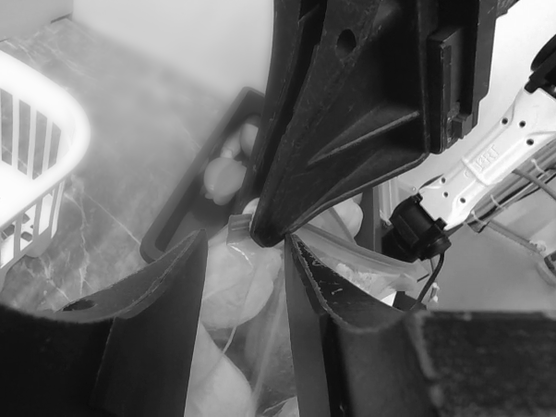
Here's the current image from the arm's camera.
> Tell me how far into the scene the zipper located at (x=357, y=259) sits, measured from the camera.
27.1 centimetres from the camera.
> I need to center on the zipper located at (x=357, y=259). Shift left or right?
For the zipper located at (x=357, y=259), it's right.
